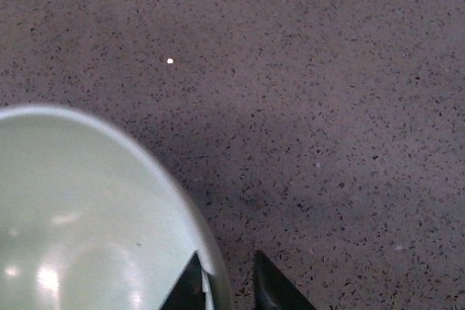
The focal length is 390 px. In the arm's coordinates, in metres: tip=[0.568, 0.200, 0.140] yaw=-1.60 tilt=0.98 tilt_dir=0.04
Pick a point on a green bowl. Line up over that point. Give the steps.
Green bowl: at (39, 257)
Going straight down, the gripper lands at: (220, 307)
Offset right in the picture ≈ -0.080 m
Offset up in the picture ≈ 0.018 m
Picture right, in the arm's axes = (cos(yaw), sin(yaw)) = (cos(-1.60), sin(-1.60)) = (-0.029, -1.000)
Picture up, in the arm's axes = (-sin(yaw), cos(yaw)) = (1.000, -0.029)
Move = offset right × picture right + offset up × picture up = -0.080 × (-0.029, -1.000) + 0.018 × (1.000, -0.029) = (0.020, 0.079) m
New position = tip + move = (0.568, 0.200) + (0.020, 0.079) = (0.588, 0.279) m
Length of the move = √(0.020² + 0.079²) = 0.081 m
Lined up already (within 0.02 m)? 0.081 ≥ 0.02, so no
